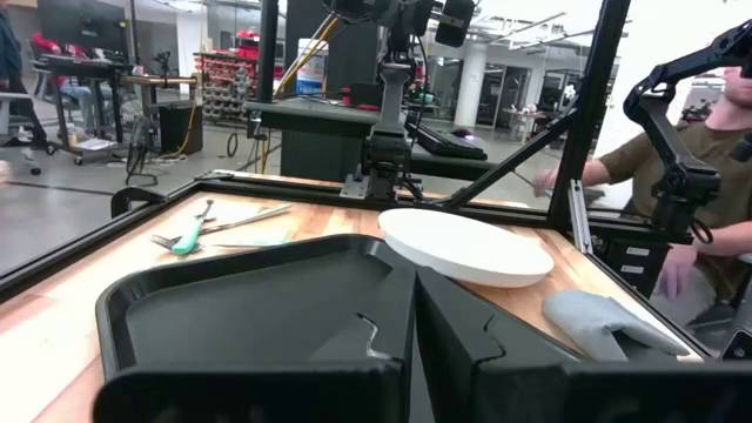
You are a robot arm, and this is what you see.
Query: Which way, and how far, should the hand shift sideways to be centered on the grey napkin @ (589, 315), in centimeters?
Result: right 20.3 centimeters
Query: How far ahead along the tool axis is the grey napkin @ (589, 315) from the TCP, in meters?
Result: 0.232 meters
